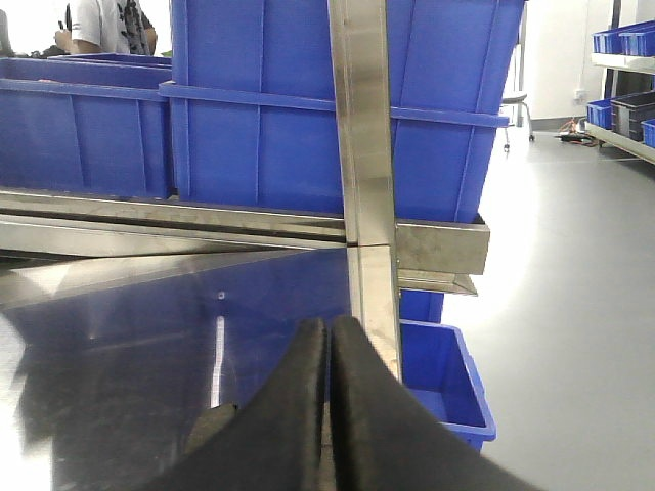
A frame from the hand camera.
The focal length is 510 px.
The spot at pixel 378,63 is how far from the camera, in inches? About 22.9 inches from the camera.
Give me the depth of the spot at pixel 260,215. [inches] Maybe 27.5 inches.
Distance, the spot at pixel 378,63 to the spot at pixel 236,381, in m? Looks like 0.381 metres.
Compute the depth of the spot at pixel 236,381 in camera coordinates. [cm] Roughly 40.7 centimetres from the viewpoint.
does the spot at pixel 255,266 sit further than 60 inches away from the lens nope
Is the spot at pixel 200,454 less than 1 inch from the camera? nope
